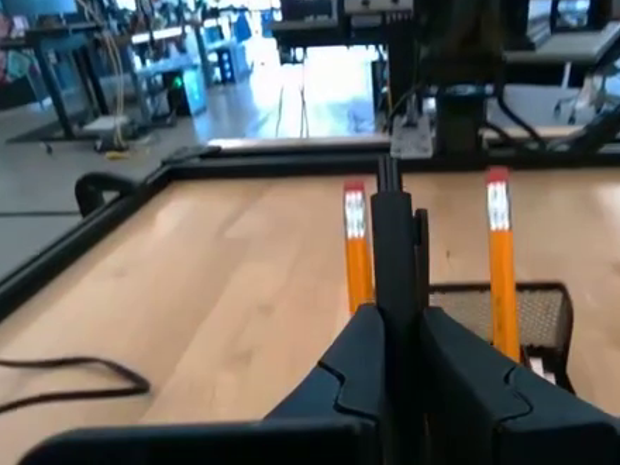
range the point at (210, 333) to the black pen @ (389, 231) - 0.238 metres
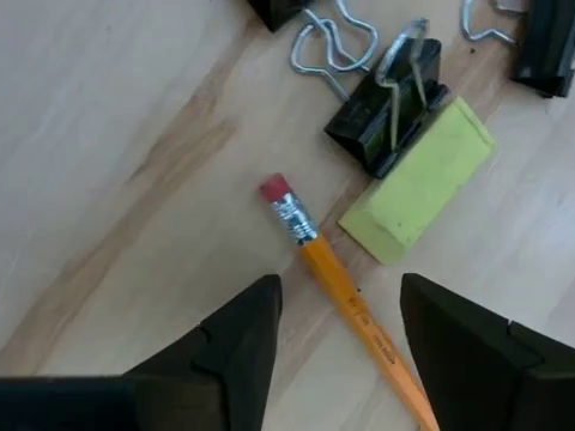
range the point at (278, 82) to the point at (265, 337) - 0.070 metres
